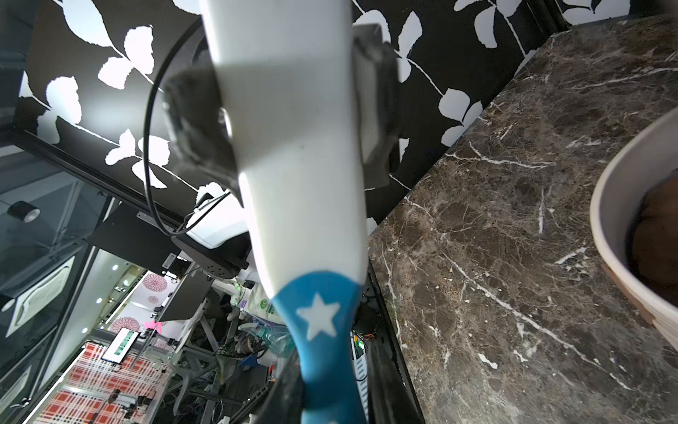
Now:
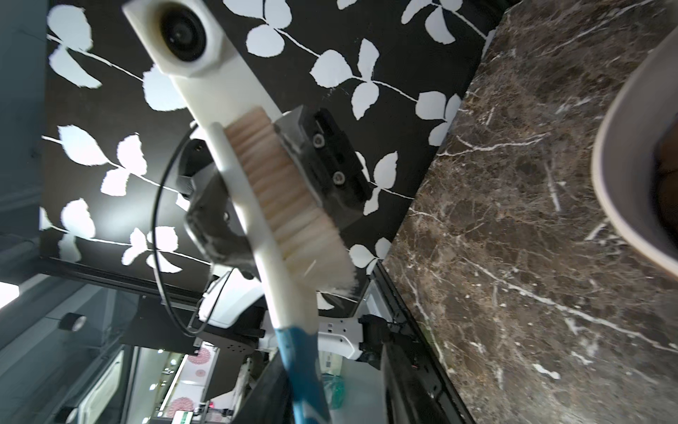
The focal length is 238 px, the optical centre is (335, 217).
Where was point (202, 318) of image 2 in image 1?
[190, 235]
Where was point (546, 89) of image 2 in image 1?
[564, 122]
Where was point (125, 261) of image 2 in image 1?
[109, 160]
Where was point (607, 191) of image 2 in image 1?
[600, 215]
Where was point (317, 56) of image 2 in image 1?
[361, 12]
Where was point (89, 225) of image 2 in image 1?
[76, 109]
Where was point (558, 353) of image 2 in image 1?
[502, 349]
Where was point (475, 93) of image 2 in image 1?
[498, 106]
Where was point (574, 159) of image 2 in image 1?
[568, 192]
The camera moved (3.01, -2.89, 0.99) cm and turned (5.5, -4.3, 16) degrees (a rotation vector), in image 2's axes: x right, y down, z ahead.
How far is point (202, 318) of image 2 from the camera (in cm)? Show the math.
Same point in image 1: (190, 235)
Lens distortion: small, but non-square pixels can throw off triangulation
Depth ≈ 38.4 cm
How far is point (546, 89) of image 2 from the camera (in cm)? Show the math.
Same point in image 1: (564, 122)
Lens distortion: small, but non-square pixels can throw off triangulation
Depth ≈ 42.7 cm
